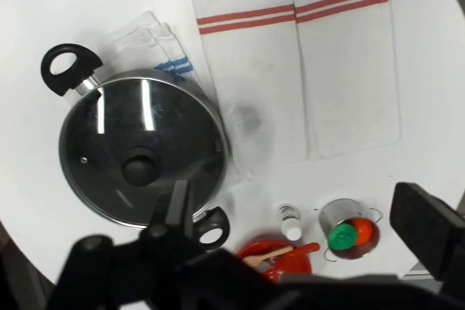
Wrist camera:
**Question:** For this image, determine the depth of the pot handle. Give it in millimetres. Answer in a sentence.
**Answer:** The pot handle appears at a camera distance of 490 millimeters.

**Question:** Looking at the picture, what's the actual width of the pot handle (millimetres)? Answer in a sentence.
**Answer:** To fit around the pot handle, the fingers should spread 76 millimeters.

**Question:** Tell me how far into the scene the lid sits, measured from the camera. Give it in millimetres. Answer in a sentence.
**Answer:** The depth of the lid is 516 millimeters.

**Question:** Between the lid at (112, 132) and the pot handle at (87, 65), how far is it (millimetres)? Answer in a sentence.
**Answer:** From the pot handle to the lid it is 96 millimeters.

